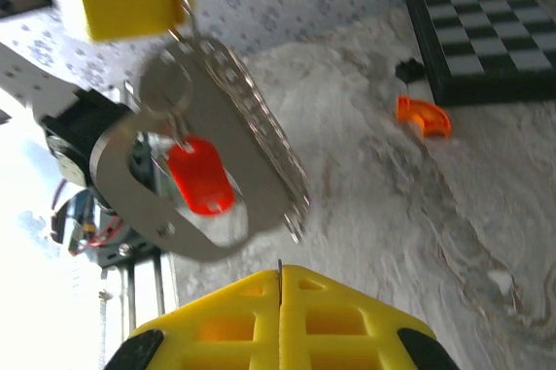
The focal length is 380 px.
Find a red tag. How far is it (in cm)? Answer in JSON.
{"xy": [194, 165], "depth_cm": 16.2}
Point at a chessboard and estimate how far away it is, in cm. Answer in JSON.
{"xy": [491, 44], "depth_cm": 53.2}
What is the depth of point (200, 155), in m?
0.161
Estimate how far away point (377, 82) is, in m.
0.583
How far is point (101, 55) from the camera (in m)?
0.679
